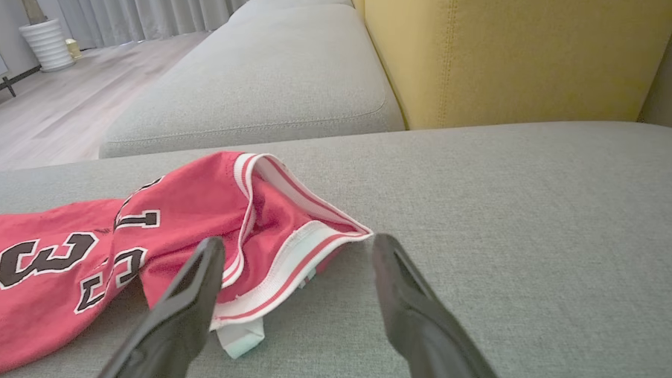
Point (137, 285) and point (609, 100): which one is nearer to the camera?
Point (137, 285)

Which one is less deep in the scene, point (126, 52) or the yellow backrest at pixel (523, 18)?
The yellow backrest at pixel (523, 18)

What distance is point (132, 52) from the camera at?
3.2 m

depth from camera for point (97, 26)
3.6 m

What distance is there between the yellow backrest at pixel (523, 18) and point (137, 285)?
0.5 m

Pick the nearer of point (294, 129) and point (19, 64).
Point (294, 129)

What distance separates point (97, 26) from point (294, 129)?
4.1 m

